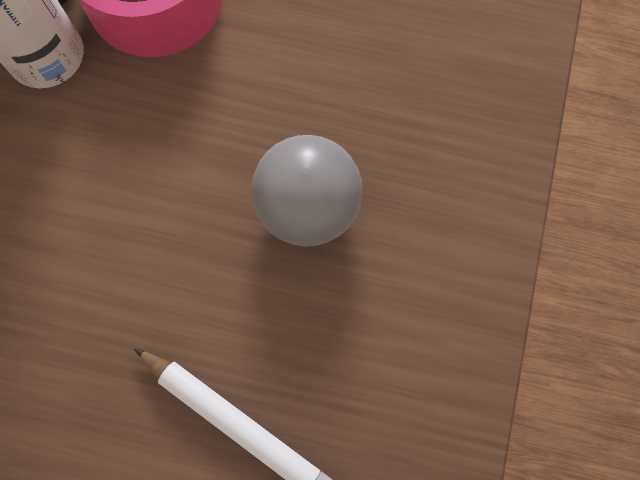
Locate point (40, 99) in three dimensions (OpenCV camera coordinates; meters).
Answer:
(-0.190, -0.096, 0.453)

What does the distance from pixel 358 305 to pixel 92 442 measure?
0.179 metres

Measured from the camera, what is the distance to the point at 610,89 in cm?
146.3

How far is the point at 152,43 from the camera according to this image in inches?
17.52

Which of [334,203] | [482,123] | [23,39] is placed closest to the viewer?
[334,203]

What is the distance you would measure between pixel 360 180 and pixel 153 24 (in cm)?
16.9

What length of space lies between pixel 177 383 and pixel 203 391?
0.016 metres

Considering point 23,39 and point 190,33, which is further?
point 190,33

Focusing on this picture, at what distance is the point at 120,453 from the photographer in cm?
39.3

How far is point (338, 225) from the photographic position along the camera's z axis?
15.02 inches

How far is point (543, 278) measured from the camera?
1.354 metres

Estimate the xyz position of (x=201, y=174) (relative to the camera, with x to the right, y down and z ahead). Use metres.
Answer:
(-0.078, -0.043, 0.439)

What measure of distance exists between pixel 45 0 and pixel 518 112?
1.007 feet

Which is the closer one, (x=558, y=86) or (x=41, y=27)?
(x=41, y=27)

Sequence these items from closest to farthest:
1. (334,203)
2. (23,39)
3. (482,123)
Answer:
(334,203)
(23,39)
(482,123)

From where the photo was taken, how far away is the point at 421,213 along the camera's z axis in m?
0.431

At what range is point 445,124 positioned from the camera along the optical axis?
0.447 meters

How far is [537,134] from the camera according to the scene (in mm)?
445

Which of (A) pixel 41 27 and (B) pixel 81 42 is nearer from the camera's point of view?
(A) pixel 41 27

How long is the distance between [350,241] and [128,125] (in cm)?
16.9

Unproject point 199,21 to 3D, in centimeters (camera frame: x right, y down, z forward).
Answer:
(-8.1, -14.7, 44.8)

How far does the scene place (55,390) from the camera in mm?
403

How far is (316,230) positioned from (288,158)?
4.3cm
